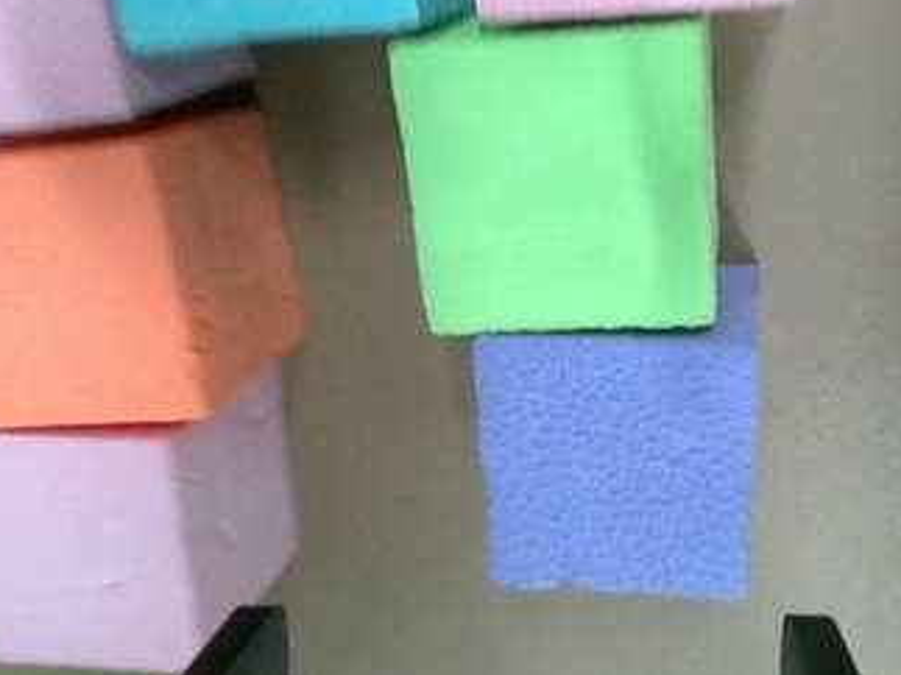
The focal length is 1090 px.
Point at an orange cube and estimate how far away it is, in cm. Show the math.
Position in the image: (93, 269)
Edges: (80, 135), (127, 425)
Span in pixels = √((127 - 80)² + (425 - 135)²) = 294 px
Actual span ≈ 6.2 cm
Depth = focal length × actual span / span in pixels = 1090 × 6.2 / 294 = 23.0 cm
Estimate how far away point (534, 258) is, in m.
0.212
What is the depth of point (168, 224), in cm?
22.3
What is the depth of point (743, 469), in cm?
22.2
